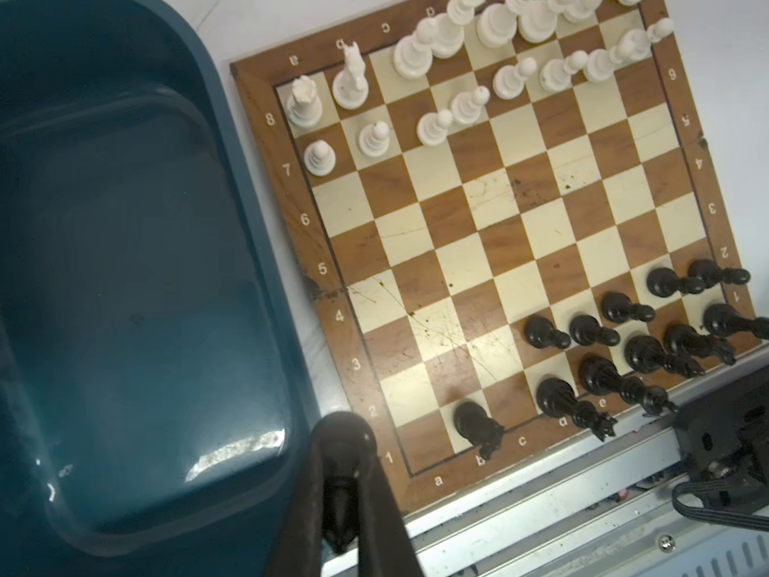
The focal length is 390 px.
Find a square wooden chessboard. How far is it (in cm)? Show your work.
Pixel: (475, 233)
Endpoints: (309, 291), (708, 150)
Size in the image = √((708 − 309)² + (291 − 150)²) = 423 px
Physical size ≈ 23.9 cm
Distance from the camera = focal length × physical size / size in the image = 390 × 23.9 / 423 = 22.0 cm
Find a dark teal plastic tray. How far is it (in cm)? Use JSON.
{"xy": [54, 378], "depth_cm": 20.1}
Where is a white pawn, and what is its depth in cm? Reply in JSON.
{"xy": [509, 82], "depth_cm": 20.1}
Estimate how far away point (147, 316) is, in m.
0.205
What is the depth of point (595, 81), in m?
0.211
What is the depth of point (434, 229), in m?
0.206
